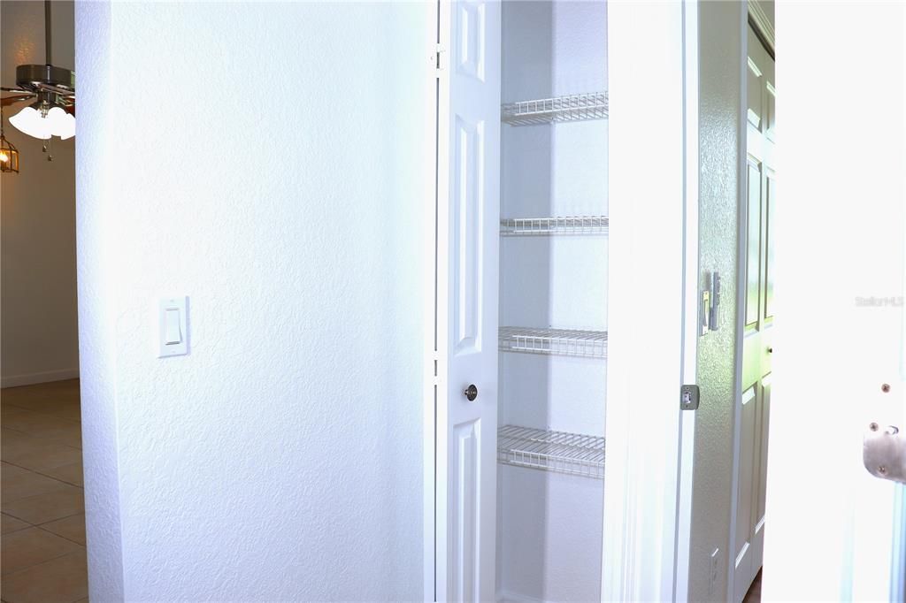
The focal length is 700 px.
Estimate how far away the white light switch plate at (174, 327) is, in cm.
139.6
